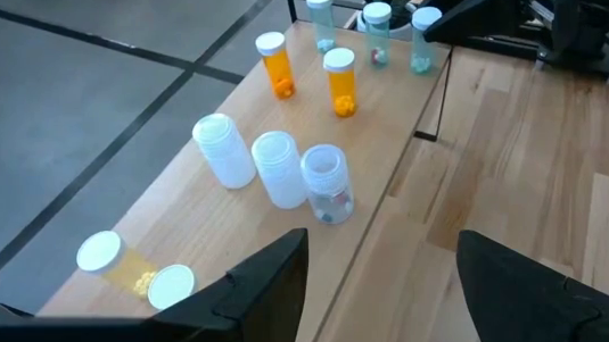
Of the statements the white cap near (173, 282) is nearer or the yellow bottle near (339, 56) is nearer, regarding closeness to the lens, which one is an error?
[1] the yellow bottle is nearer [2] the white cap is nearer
[1]

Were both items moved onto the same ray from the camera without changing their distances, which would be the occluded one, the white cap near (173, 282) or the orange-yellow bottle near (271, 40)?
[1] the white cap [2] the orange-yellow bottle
[2]

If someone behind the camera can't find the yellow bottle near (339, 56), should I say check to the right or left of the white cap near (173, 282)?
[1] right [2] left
[1]

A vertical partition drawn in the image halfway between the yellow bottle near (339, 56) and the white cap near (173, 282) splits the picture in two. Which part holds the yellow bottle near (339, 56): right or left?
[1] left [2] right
[2]

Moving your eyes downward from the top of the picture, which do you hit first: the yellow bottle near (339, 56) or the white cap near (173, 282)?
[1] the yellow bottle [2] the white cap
[1]

